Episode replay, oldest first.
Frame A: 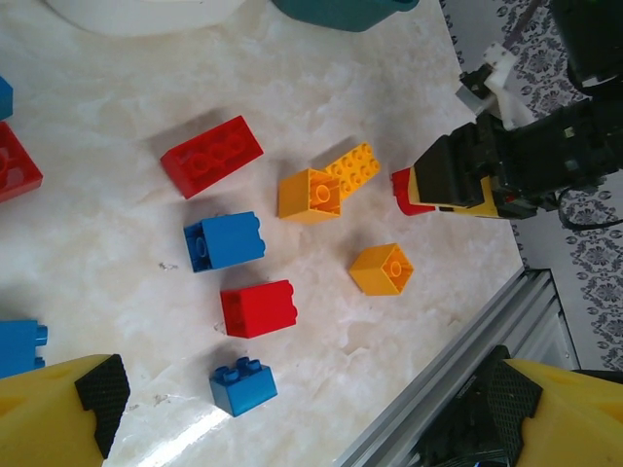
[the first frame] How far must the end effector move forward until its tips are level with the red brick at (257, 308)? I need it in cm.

13.3

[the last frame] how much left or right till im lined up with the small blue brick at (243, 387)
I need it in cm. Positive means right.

-3.9

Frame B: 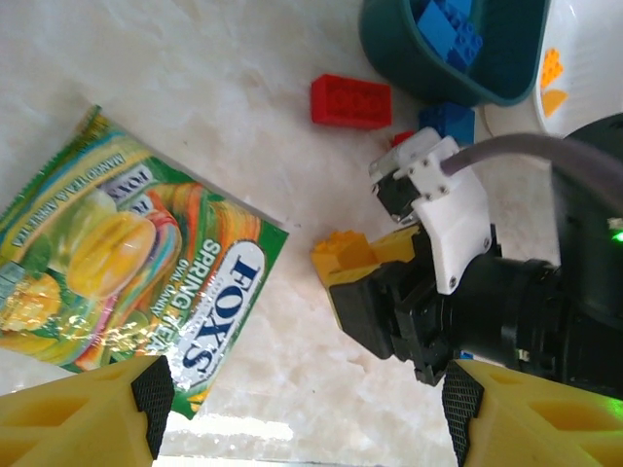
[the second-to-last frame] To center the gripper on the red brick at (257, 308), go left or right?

left

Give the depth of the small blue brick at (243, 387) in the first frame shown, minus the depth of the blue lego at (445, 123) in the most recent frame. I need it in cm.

-9.5

